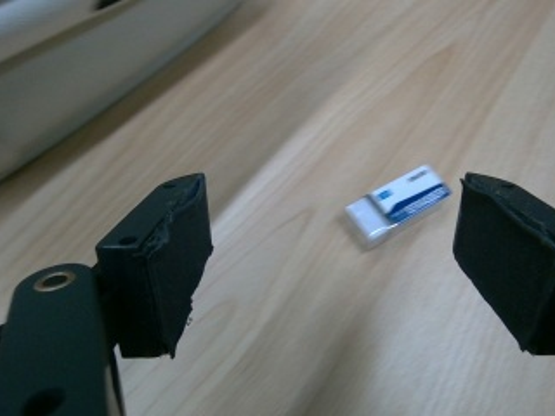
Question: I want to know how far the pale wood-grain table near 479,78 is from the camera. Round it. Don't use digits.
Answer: Eight inches

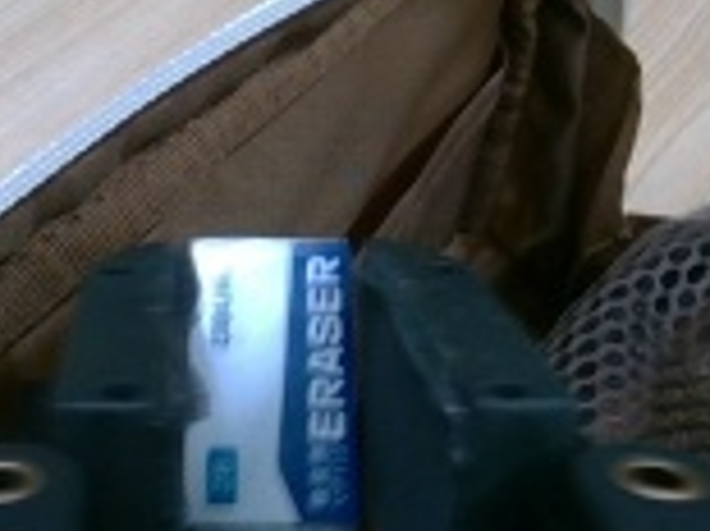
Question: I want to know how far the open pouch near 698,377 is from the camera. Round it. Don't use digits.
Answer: Six inches

